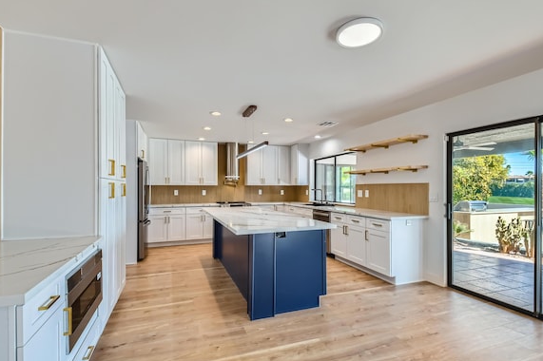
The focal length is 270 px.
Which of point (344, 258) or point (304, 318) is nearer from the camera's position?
point (304, 318)

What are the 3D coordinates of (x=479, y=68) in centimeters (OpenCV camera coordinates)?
(199, -107, 259)

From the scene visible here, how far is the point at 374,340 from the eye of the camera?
2216 mm

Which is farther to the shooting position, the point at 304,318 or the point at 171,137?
the point at 171,137

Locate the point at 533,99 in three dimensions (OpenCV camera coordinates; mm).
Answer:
(2569, -796, 2663)

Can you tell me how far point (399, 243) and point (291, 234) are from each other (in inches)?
67.4

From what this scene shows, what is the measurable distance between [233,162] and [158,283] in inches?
139

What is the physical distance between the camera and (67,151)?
2.06m

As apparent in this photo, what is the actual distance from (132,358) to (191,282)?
160 centimetres

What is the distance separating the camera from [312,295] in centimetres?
285

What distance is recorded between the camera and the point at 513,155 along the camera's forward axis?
290 centimetres

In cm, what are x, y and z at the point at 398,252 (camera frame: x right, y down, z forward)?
(169, 96, 354)

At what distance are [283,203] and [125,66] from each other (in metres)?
4.70

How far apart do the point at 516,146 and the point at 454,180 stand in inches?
29.1

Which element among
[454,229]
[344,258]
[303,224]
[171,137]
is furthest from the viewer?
[171,137]

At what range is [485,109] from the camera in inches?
121

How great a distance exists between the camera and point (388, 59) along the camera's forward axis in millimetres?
2410

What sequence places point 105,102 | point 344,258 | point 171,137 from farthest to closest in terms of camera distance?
point 171,137
point 344,258
point 105,102

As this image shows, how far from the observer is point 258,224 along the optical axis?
9.09ft

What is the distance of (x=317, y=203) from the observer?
602 centimetres

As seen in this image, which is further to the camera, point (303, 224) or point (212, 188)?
point (212, 188)

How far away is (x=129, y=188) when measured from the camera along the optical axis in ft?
14.3

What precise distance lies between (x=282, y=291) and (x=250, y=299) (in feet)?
1.17
